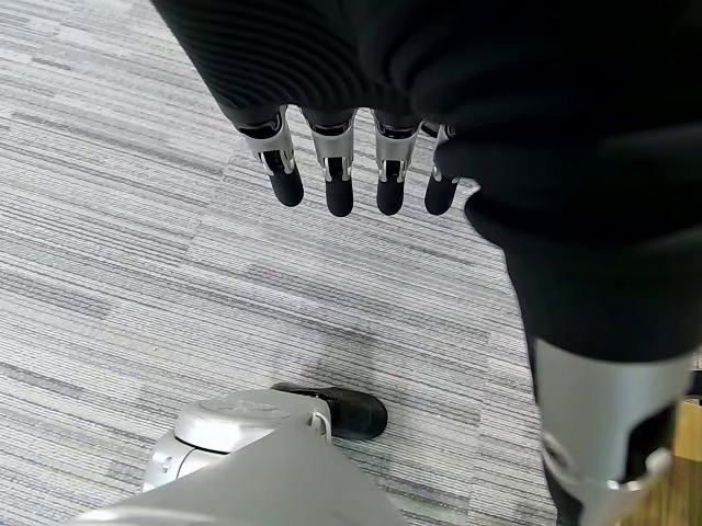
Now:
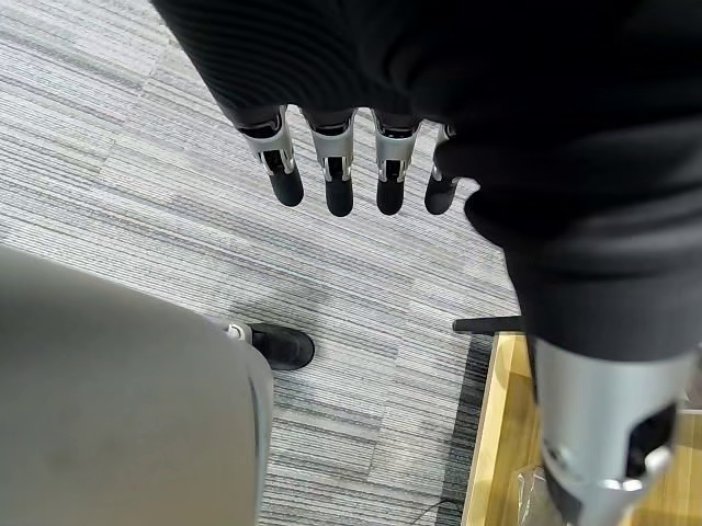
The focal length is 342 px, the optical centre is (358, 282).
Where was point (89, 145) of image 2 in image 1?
[179, 226]
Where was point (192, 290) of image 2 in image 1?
[266, 355]
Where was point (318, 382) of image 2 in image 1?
[394, 454]
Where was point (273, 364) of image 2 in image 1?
[346, 435]
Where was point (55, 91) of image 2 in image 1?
[152, 183]
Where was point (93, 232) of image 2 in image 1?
[181, 305]
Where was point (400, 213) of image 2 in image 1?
[466, 261]
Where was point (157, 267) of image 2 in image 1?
[235, 334]
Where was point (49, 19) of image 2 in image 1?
[148, 124]
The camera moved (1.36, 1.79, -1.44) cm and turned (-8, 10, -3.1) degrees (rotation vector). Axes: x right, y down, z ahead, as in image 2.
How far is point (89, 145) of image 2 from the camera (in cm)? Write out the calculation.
In image 1: (179, 226)
Lens distortion: small
Corrected for the turn = (179, 226) rotated by (8, -10, 3.1) degrees = (91, 152)
Shift in y = 152 - 145 = 7 px, too small to triangulate
Depth by eye ~ 52.9 cm
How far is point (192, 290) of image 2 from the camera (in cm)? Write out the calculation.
In image 1: (266, 355)
Lens distortion: small
Corrected for the turn = (266, 355) rotated by (8, -10, 3.1) degrees = (198, 302)
Shift in y = 302 - 290 = 12 px
Pixels from centre = 302 - 282 = 20 px
Depth = (focal length * move down - pixels from centre * move ahead) / shift = (342 * 1.79 - 20 * (-1.44)) / 12 = (612.18 - (-28.8)) / 12 = 640.98 / 12 = 53.4 cm
